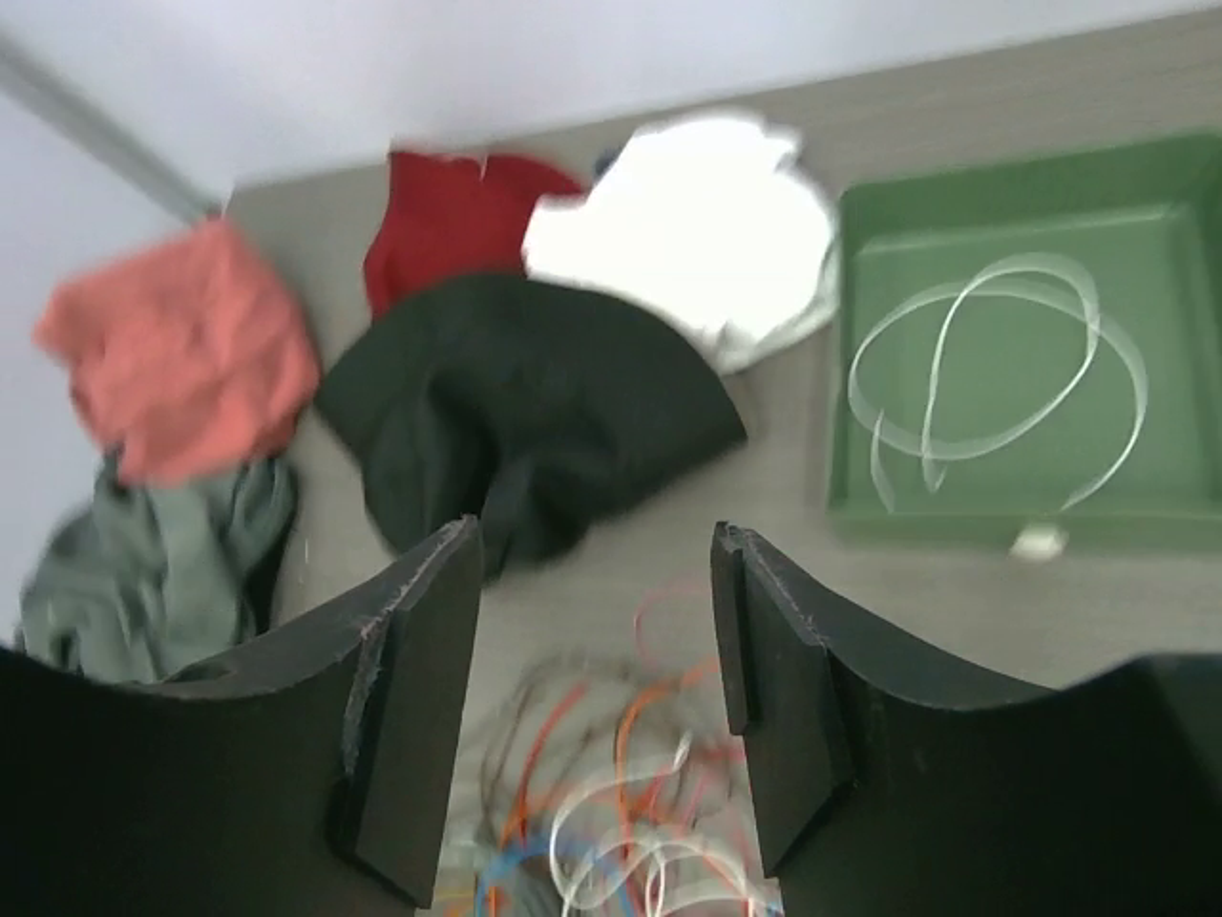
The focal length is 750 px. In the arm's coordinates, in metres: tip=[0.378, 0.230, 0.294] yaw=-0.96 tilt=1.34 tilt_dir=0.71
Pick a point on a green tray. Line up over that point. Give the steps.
Green tray: pixel (1121, 214)
Going straight down, the gripper lands at: (817, 707)
Offset right in the picture ≈ 0.193 m
Offset up in the picture ≈ 0.246 m
Picture right, in the arm's axes = (cos(yaw), sin(yaw)) = (cos(-0.96), sin(-0.96)) = (0.574, -0.819)
Picture up, in the arm's axes = (-sin(yaw), cos(yaw)) = (0.819, 0.574)
Move = offset right × picture right + offset up × picture up = 0.193 × (0.574, -0.819) + 0.246 × (0.819, 0.574) = (0.312, -0.017) m
Goal = tip + move = (0.378, 0.230) + (0.312, -0.017) = (0.690, 0.213) m
Distance to move = √(0.312² + (-0.017)²) = 0.312 m
Lined up already (within 0.02 m)? 0.312 ≥ 0.02, so no
